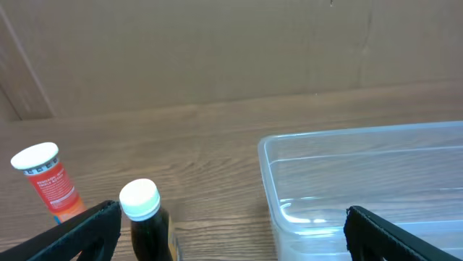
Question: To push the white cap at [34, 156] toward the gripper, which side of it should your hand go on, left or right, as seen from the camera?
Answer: left

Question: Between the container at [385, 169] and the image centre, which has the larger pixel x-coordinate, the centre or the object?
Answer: the object

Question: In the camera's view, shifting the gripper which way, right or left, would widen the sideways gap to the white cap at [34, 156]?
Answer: right

